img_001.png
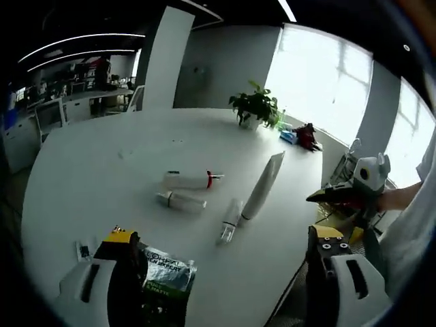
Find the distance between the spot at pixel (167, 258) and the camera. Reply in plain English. The spot at pixel (167, 258) is at a depth of 0.2 meters.
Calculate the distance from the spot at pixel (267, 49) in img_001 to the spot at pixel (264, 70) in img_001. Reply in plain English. The direct distance between the spot at pixel (267, 49) in img_001 and the spot at pixel (264, 70) in img_001 works out to 0.5 meters.
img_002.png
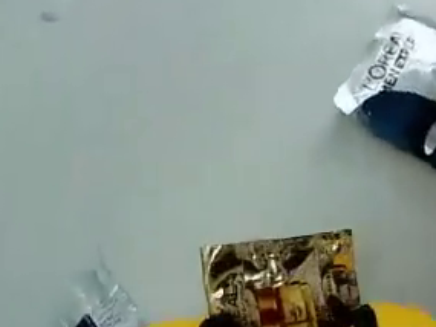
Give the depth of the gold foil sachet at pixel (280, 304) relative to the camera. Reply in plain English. In camera coordinates, the gold foil sachet at pixel (280, 304) has a depth of 0.1 meters.
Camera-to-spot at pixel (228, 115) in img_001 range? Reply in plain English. The spot at pixel (228, 115) in img_001 has a depth from the camera of 1.3 meters.
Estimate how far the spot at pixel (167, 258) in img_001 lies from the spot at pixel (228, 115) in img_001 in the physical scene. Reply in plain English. Taking depth into account, the spot at pixel (228, 115) in img_001 and the spot at pixel (167, 258) in img_001 are 1.3 meters apart.
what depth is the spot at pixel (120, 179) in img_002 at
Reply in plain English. The distance from the camera to the spot at pixel (120, 179) in img_002 is 0.2 meters.
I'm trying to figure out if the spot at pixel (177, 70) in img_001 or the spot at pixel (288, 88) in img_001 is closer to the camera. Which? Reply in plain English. Depth-wise, of the spot at pixel (177, 70) in img_001 and the spot at pixel (288, 88) in img_001, the nearer is the spot at pixel (288, 88) in img_001.
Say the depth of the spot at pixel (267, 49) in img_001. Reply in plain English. The spot at pixel (267, 49) in img_001 appears at a camera distance of 1.9 meters.
